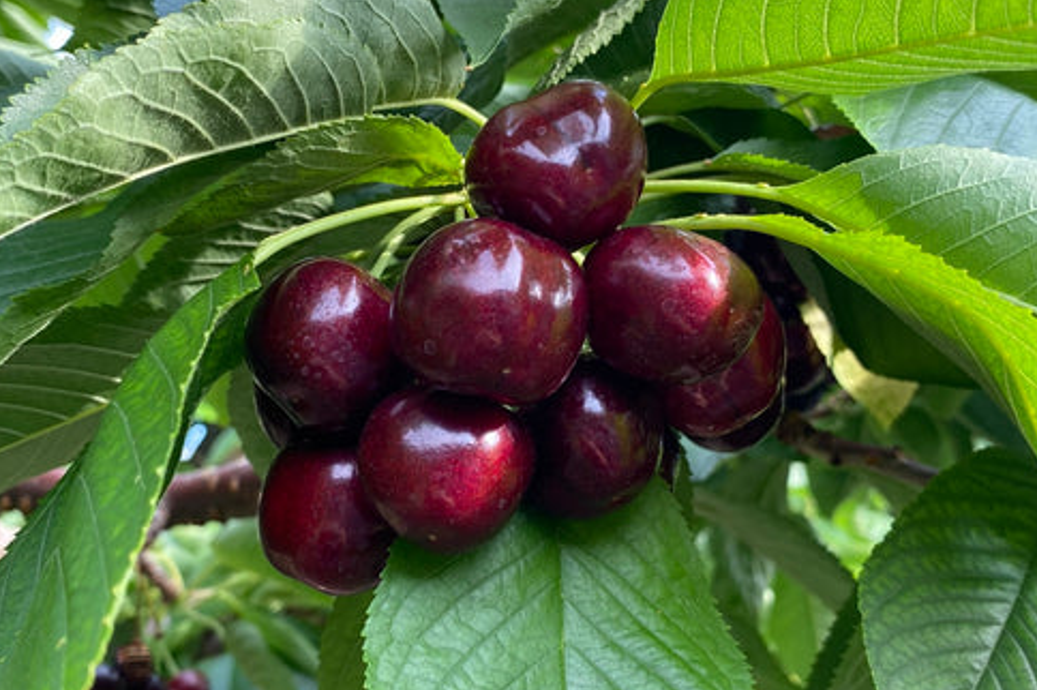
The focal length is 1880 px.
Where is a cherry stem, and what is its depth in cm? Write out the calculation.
Pixel: (356, 217)
Edges: (253, 251), (461, 191)
Span in pixels = sqrt((461 - 253)^2 + (251 - 191)^2) = 216 px
Actual span: about 3.1 cm
Distance = focal length * actual span / span in pixels = 1880 * 3.1 / 216 = 27.0 cm
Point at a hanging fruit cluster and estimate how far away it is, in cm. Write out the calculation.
Pixel: (504, 356)
Edges: (260, 506), (714, 241)
Span in pixels = sqrt((714 - 260)^2 + (506 - 241)^2) = 526 px
Actual span: about 7.4 cm
Distance = focal length * actual span / span in pixels = 1880 * 7.4 / 526 = 26.4 cm
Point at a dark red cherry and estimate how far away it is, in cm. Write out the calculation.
Pixel: (491, 311)
Edges: (397, 288), (583, 335)
Span in pixels = sqrt((583 - 397)^2 + (335 - 288)^2) = 192 px
Actual span: about 2.6 cm
Distance = focal length * actual span / span in pixels = 1880 * 2.6 / 192 = 25.5 cm
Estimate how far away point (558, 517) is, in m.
0.28
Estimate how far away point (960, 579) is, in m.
0.29
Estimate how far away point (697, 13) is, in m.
0.27
